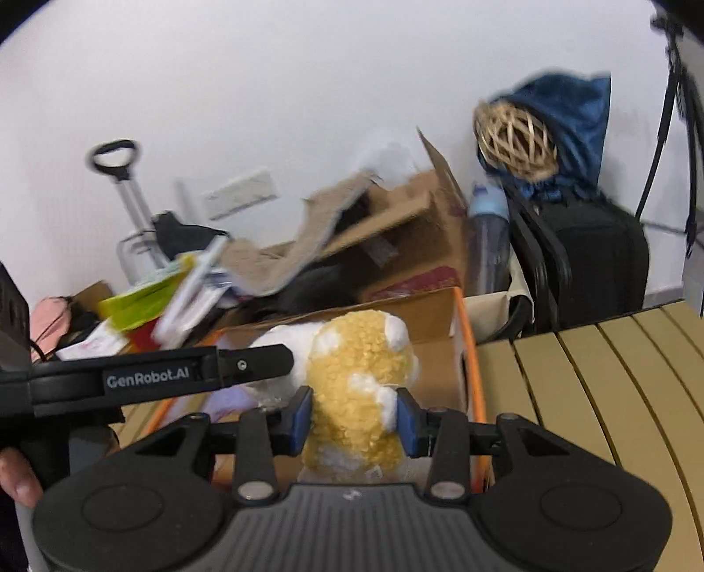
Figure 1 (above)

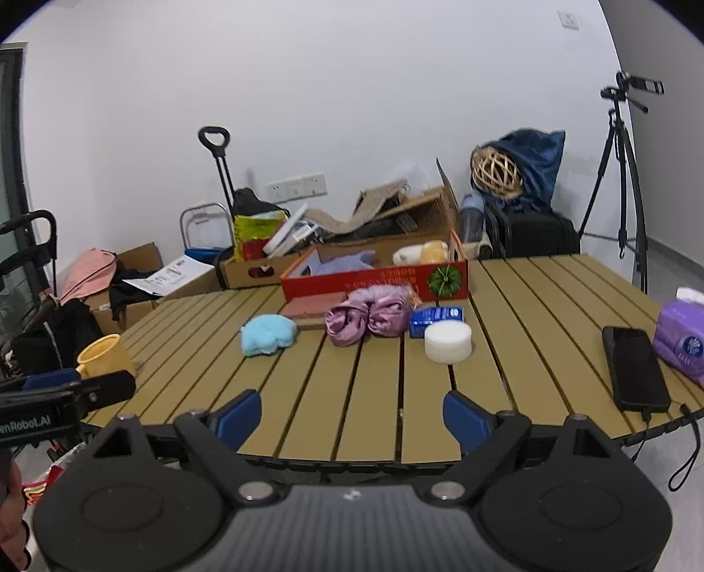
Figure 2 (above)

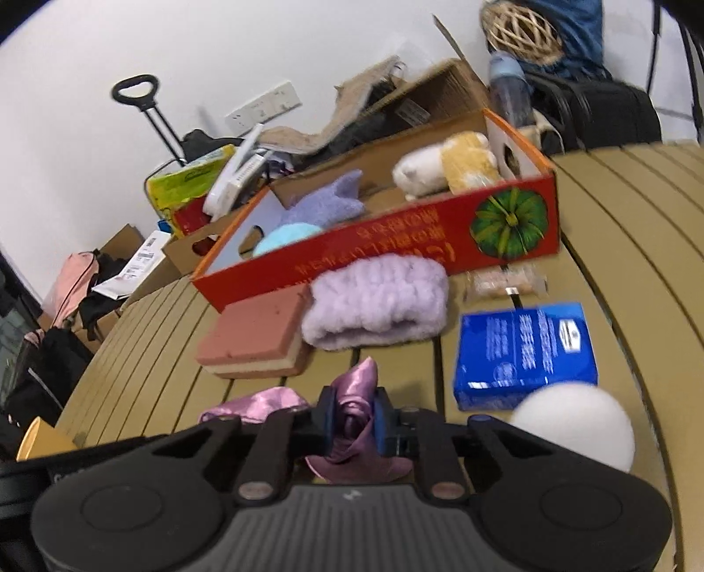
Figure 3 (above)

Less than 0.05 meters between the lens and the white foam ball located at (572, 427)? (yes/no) no
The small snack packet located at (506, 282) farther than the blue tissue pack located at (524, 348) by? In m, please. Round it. 0.05
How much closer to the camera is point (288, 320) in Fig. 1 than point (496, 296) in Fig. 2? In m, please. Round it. 0.11
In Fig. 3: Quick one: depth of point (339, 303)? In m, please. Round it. 0.22
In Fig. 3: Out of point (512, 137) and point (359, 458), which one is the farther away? point (512, 137)
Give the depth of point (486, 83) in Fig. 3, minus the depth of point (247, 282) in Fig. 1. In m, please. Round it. 0.18
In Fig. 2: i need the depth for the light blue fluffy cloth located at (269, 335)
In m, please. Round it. 0.48
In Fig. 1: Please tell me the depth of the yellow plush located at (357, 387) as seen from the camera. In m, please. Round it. 0.14
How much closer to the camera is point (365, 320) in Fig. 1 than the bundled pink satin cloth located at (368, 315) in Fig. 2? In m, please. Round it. 0.33
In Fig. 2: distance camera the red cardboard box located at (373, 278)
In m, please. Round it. 0.55
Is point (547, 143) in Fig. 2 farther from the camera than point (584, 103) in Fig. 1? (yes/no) yes
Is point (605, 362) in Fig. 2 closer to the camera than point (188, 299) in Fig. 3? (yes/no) yes
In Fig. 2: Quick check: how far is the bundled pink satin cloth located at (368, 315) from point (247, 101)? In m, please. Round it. 1.22
